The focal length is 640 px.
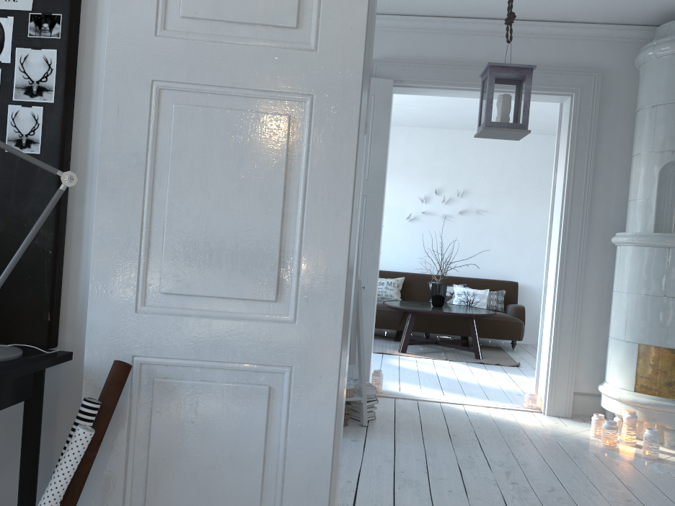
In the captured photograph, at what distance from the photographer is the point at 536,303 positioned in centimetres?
856

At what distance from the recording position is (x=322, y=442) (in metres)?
1.70

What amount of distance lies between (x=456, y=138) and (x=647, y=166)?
4576mm

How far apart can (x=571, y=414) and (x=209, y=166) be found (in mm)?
3821

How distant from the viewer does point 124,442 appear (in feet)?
5.46

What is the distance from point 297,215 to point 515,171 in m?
7.41

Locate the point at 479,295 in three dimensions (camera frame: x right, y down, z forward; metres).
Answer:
(1.80, 0.54, 8.08)

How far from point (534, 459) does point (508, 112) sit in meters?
1.91

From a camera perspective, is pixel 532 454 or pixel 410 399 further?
pixel 410 399

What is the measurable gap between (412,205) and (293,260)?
7.14 metres

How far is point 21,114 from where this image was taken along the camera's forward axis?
1.79 metres

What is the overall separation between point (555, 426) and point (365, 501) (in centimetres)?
207

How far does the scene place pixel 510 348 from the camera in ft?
26.4

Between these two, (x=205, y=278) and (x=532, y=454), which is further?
(x=532, y=454)

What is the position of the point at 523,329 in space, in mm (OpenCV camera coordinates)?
(2248, 918, 7713)

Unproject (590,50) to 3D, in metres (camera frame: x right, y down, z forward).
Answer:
(1.83, -1.46, 4.64)

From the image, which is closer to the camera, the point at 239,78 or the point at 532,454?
the point at 239,78

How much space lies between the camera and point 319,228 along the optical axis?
1687 mm

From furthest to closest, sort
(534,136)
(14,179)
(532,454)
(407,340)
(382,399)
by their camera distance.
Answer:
1. (534,136)
2. (407,340)
3. (382,399)
4. (532,454)
5. (14,179)

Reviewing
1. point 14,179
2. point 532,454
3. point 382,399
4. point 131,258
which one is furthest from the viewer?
point 382,399

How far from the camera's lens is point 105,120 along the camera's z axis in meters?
1.65

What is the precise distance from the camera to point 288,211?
169 centimetres

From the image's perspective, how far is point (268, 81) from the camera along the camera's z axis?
1.67 meters
